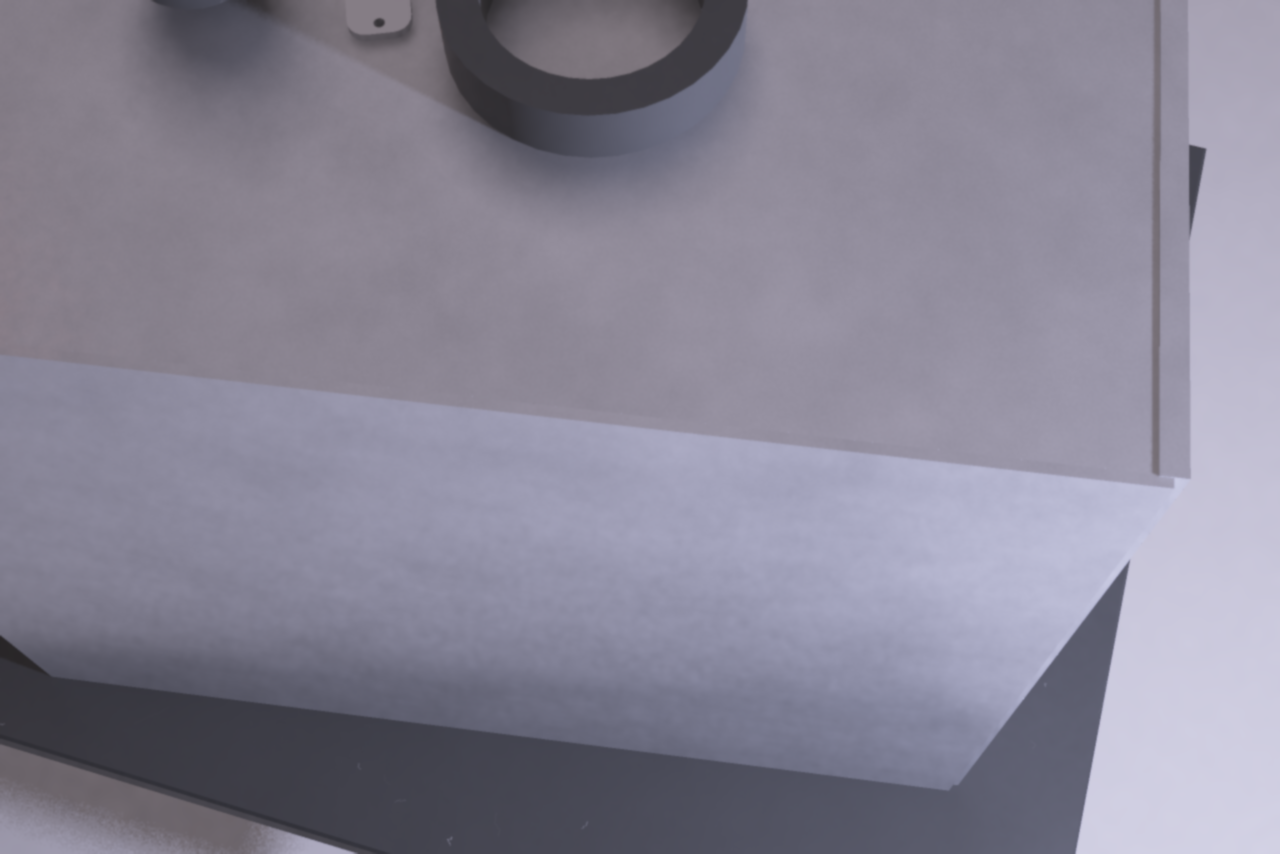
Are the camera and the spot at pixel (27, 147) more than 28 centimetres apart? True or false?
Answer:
true
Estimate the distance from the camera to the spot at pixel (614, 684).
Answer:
roughly 78.6 centimetres
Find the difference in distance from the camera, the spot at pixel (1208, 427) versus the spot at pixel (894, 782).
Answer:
roughly 88.4 centimetres
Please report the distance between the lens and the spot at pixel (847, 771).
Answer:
roughly 88.4 centimetres
